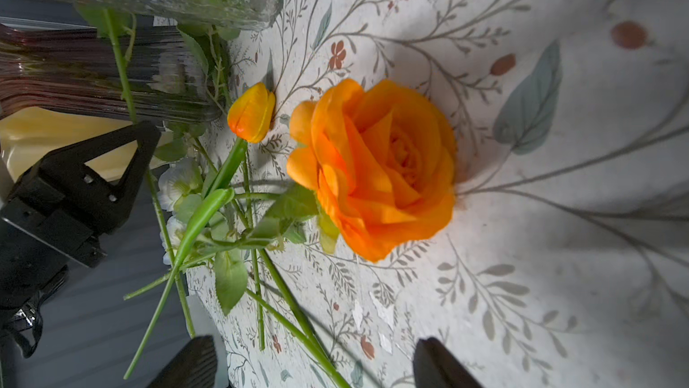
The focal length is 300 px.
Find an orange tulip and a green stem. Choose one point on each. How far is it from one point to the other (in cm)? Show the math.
Orange tulip: at (250, 112), depth ≈ 23.9 cm
Green stem: at (316, 351), depth ≈ 23.0 cm
Difference across the image ≈ 17.9 cm
Depth difference = 23.9 − 23.0 = 0.9 cm
Straight-line distance = √(difference across the image² + depth difference²) = √(17.9² + 0.9²) = 17.9 cm
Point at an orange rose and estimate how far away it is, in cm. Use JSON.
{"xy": [376, 159], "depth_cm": 10.8}
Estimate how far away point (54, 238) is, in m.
0.202
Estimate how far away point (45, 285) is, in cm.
22.7
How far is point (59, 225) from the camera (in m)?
0.204
